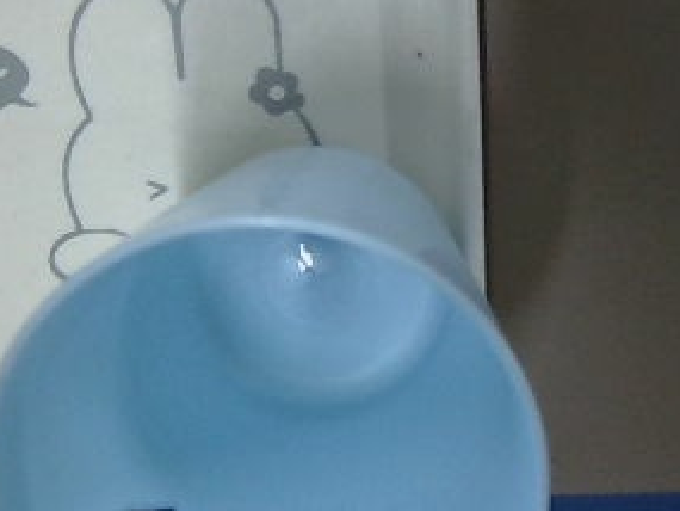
[request] What distance separates the light blue cup at <273, 440> from the camera?
1) 12.0 cm
2) 40.9 cm
3) 75.5 cm
4) 22.2 cm
[reply] 4
[request] depth check: the spot at <13, 493> beyond the spot at <571, 459>?
1) Yes
2) No
[reply] 2
[request] Does the gap between the lens and the spot at <516, 180> exceed 10 cm?
1) Yes
2) No
[reply] 1
